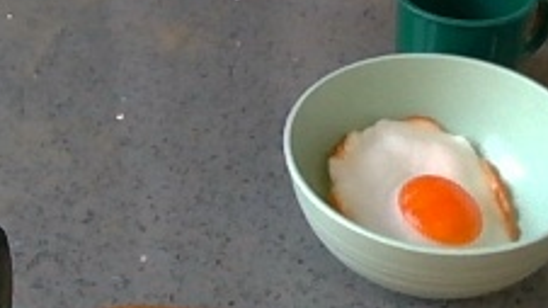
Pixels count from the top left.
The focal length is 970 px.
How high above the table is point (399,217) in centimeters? Its height is 2.4 centimeters.
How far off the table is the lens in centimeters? It's 30.4 centimeters up.
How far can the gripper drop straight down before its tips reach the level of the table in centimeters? The drop is 23.2 centimeters.
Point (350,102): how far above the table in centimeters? Its height is 4.2 centimeters.
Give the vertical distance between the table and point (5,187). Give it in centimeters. It's 0.0 centimeters up.
